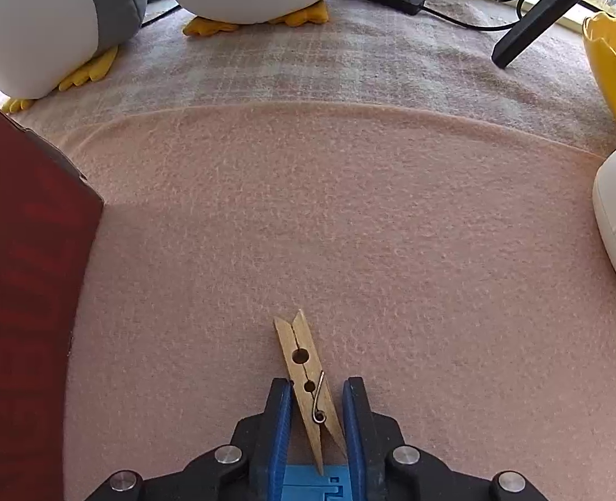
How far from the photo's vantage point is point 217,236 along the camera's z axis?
14.9cm

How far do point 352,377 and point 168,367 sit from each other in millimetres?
75

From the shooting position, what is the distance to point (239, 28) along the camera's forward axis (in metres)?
0.213

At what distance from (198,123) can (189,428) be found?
0.153 metres

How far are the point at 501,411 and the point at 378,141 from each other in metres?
0.133

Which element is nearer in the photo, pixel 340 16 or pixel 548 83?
pixel 548 83

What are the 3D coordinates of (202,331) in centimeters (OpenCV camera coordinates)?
(-4.3, 3.2, 13.4)

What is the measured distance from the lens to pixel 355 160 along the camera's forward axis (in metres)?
0.157

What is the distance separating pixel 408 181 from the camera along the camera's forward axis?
0.151 m

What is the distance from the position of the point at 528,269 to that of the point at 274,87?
161mm

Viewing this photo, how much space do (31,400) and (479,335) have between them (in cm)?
19.4

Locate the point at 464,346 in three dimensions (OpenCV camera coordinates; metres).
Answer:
(0.062, 0.036, 0.123)

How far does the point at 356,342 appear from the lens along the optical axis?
12.7 cm

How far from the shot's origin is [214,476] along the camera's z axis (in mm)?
63

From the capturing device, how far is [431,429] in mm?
112

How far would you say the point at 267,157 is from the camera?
16.2 cm

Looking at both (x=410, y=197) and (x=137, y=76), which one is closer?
(x=410, y=197)

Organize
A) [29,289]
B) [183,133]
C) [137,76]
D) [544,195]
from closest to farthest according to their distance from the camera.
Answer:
[29,289], [544,195], [183,133], [137,76]

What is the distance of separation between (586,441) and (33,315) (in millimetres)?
252

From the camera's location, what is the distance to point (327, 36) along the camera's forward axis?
0.199 m

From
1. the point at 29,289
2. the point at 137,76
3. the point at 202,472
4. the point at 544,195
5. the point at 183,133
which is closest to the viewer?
the point at 202,472

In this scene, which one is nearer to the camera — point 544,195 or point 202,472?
point 202,472

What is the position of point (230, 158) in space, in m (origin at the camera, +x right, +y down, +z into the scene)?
(-0.038, -0.046, 0.164)
